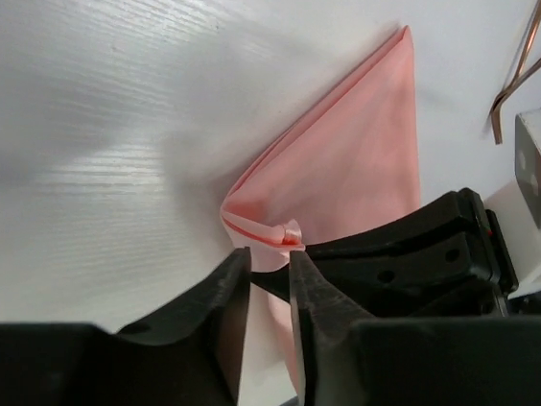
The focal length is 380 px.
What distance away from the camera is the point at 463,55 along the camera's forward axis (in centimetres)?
34.0

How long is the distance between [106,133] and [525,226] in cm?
18.9

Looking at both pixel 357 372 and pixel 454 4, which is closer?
pixel 357 372

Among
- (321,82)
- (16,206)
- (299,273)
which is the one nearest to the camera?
(299,273)

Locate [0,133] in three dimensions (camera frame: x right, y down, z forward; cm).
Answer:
(-9.9, -2.5, 14.0)

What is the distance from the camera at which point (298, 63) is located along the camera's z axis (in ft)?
0.72

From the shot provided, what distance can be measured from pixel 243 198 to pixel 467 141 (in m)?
0.33

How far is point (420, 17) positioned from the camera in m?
0.28

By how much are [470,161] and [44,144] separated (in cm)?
47.2

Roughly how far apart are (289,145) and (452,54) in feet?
0.65

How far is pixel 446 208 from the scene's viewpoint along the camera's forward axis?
0.18 meters

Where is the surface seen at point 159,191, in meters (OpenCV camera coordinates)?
(-0.057, -0.006, 0.194)

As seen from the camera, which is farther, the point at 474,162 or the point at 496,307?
the point at 474,162

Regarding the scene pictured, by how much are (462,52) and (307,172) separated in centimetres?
20.4

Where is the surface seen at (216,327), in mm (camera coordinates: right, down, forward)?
(-13, 30, 88)

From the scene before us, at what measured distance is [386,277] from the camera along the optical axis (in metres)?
0.19

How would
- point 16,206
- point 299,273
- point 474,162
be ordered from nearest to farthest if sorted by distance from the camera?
point 299,273, point 16,206, point 474,162

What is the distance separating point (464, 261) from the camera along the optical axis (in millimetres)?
160

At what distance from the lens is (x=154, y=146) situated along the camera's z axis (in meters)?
0.18

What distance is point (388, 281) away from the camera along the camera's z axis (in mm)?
186

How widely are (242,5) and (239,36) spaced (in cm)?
1.4

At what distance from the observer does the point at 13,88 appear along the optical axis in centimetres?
13.7

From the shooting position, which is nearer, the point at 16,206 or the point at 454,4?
the point at 16,206
